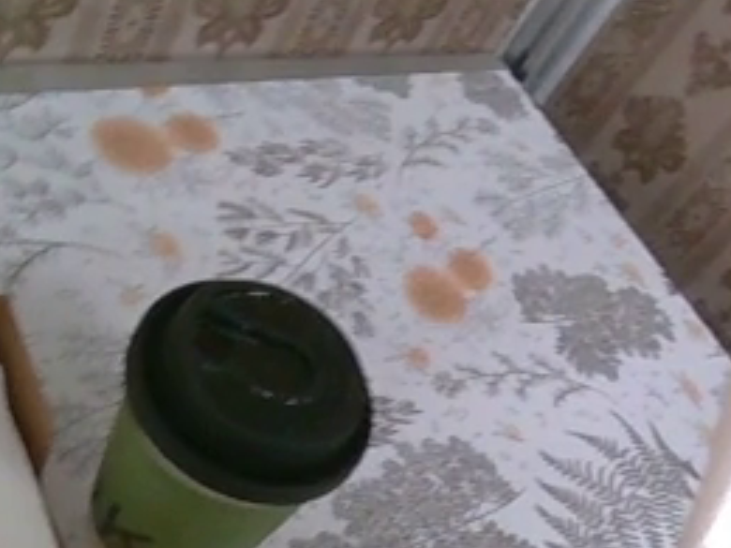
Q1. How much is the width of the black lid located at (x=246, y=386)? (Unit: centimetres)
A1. approx. 8.1 centimetres

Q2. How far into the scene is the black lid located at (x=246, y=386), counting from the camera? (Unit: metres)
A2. approx. 0.362 metres

